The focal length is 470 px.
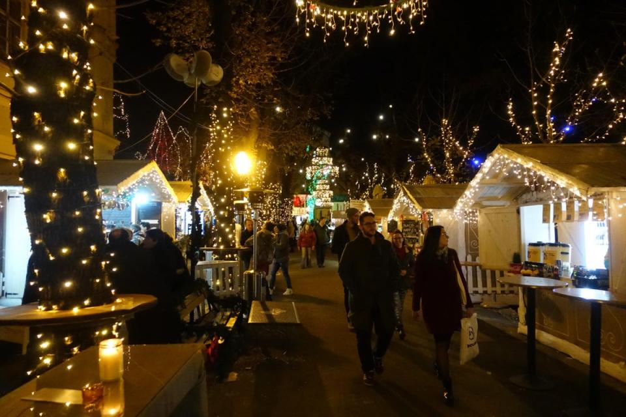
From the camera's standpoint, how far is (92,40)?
428 centimetres

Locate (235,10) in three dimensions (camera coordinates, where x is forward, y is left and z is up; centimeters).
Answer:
(1474, 242, 620)

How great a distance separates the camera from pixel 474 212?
1310 cm

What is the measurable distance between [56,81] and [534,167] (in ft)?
21.3

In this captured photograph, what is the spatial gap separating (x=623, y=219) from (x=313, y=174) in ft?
116

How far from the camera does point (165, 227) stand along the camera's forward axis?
15445 millimetres

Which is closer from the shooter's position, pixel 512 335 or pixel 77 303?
pixel 77 303

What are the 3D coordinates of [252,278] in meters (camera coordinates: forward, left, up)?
(9.86, 1.26, -1.47)

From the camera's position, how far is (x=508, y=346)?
7.09 metres

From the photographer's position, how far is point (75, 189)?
12.5ft

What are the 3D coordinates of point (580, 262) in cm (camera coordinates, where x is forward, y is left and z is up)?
(861, -490, -98)

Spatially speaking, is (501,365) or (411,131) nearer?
(501,365)

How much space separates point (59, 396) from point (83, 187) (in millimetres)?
2162

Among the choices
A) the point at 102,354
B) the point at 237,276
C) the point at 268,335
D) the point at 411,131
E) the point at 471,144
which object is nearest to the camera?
the point at 102,354

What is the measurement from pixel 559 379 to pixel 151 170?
10.4 meters

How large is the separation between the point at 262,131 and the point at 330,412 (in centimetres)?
1468

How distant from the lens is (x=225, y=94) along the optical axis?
13820 mm

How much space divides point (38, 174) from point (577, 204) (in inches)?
319

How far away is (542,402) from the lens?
16.2ft

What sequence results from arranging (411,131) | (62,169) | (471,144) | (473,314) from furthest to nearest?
(411,131) > (471,144) > (473,314) > (62,169)

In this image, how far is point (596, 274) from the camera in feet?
22.8

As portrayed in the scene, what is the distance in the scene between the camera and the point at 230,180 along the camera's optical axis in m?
14.5

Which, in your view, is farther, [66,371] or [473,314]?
[473,314]
